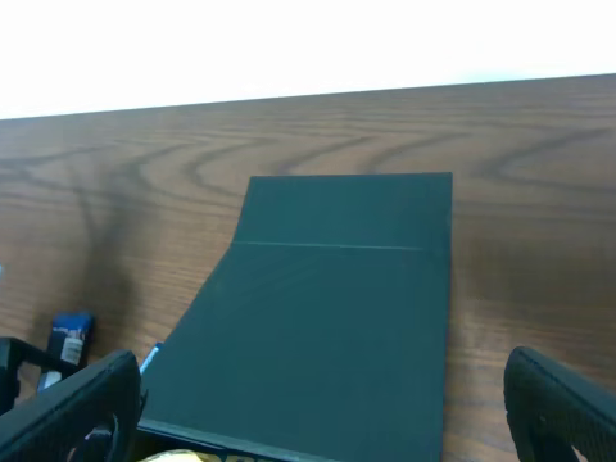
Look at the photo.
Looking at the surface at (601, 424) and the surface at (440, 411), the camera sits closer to the surface at (601, 424).
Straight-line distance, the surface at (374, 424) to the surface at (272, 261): 17 cm.
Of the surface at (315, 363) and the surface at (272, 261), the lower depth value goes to the surface at (315, 363).
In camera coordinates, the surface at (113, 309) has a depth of 41 cm.
